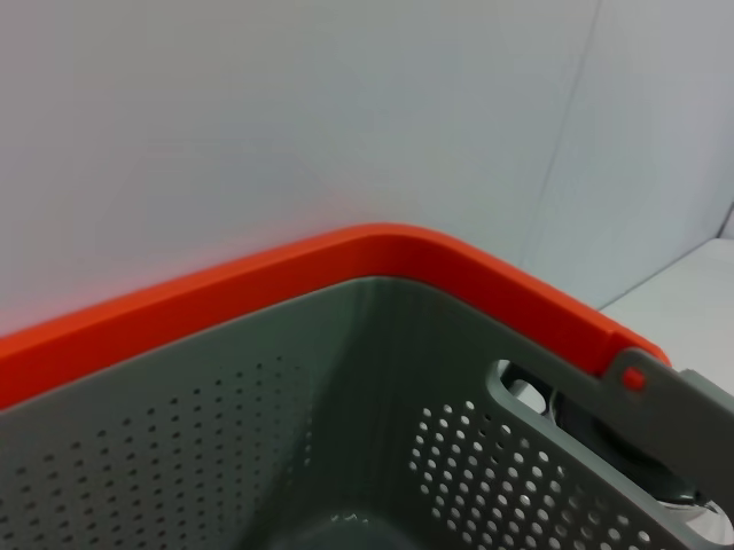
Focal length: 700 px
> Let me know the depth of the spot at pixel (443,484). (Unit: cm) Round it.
36 cm
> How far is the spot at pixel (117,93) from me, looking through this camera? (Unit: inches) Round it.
8 in
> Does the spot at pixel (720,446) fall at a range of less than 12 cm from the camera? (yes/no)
No
